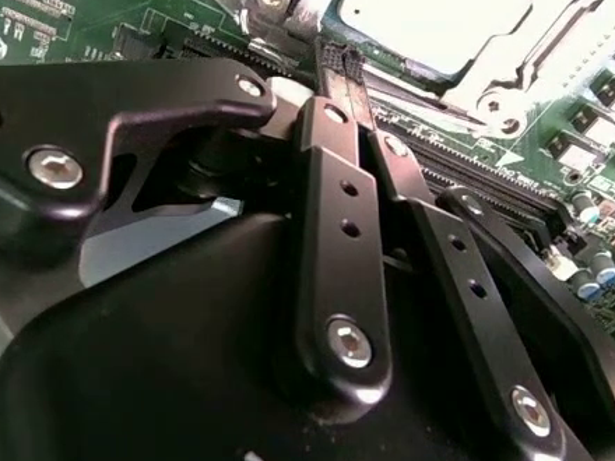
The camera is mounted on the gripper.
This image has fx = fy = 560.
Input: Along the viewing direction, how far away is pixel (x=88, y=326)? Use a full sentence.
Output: Pixel (x=88, y=326) appears at a camera distance of 6.3cm.
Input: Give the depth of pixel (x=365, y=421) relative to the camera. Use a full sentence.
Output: The z-distance from the camera to pixel (x=365, y=421) is 7.2cm.
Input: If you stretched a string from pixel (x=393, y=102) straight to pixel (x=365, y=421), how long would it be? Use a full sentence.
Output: In the real scene, pixel (x=393, y=102) and pixel (x=365, y=421) are separated by 11.0cm, point to point.
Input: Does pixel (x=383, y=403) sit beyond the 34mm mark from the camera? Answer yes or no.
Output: yes
